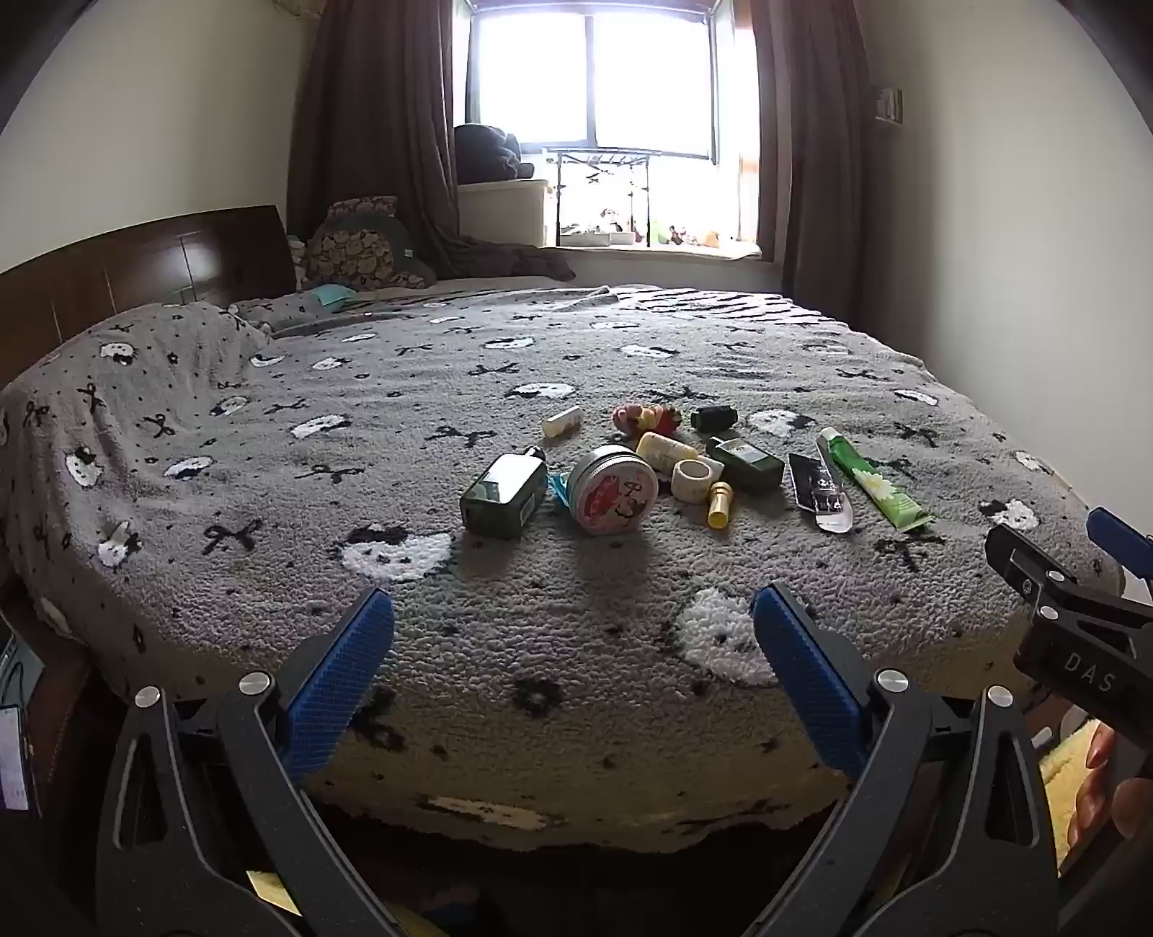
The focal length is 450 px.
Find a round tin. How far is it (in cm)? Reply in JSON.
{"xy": [613, 489], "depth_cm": 31.9}
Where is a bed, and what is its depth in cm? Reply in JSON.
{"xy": [217, 447], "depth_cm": 48.2}
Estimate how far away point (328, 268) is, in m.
1.459
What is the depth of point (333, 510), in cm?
35.8
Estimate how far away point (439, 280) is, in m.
1.646
